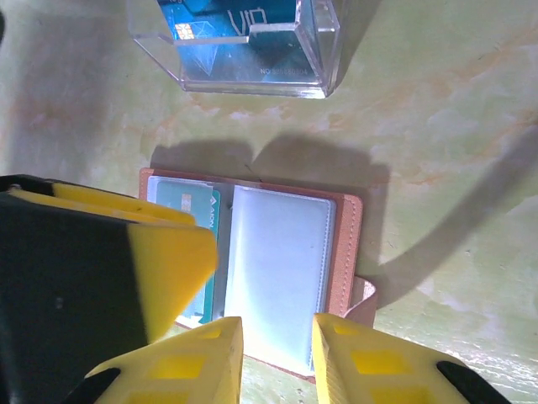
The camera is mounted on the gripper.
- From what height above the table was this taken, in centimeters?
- The camera is at 16.6 centimetres.
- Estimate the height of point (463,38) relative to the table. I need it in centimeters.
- It's 0.0 centimetres up.
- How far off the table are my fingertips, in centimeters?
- The drop is 8.6 centimetres.
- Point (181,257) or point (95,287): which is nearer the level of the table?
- Point (181,257) is lower.
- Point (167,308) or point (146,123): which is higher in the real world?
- It's point (167,308).
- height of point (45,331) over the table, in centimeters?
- Its height is 12.5 centimetres.
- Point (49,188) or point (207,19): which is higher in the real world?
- Point (49,188) is higher.
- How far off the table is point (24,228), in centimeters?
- Its height is 12.8 centimetres.
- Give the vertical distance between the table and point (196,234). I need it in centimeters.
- It's 8.5 centimetres up.
